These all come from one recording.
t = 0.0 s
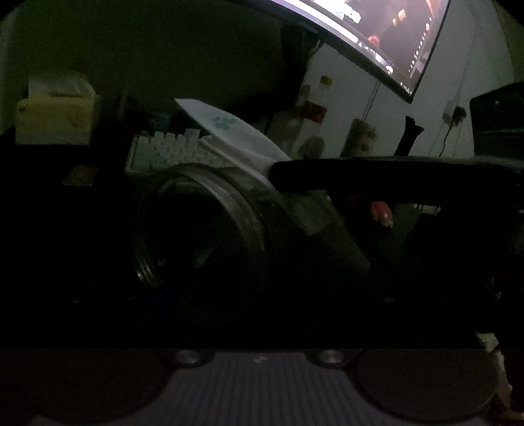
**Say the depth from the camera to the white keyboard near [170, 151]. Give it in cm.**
30.8

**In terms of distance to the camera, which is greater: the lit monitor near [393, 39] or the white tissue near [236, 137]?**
lit monitor

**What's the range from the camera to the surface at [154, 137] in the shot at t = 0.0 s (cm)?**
32.6

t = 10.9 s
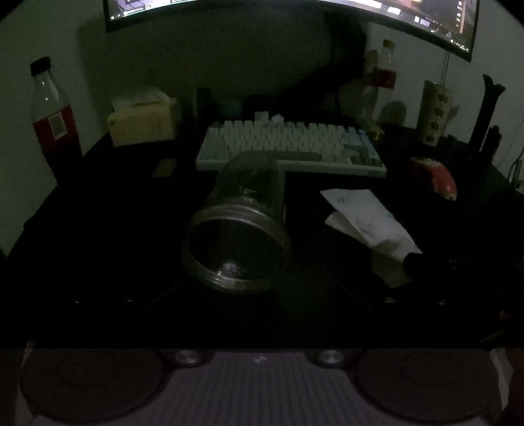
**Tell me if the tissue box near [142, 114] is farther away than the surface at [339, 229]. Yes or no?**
yes

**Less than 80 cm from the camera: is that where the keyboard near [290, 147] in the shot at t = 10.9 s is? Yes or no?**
yes

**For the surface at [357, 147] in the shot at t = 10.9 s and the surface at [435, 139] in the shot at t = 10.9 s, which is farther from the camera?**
surface at [435, 139] in the shot at t = 10.9 s

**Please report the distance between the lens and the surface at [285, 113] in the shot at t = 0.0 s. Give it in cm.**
58.6

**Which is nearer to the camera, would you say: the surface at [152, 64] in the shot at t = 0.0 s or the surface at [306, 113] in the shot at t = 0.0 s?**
surface at [152, 64] in the shot at t = 0.0 s

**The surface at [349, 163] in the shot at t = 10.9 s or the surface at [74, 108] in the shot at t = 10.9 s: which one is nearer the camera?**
surface at [349, 163] in the shot at t = 10.9 s

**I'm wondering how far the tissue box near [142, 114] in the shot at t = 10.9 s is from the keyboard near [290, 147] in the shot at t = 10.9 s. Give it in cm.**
29.5

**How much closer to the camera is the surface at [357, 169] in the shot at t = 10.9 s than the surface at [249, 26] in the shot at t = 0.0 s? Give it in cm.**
6.0

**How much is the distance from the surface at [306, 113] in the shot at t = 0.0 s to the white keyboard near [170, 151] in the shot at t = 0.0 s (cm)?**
38.7

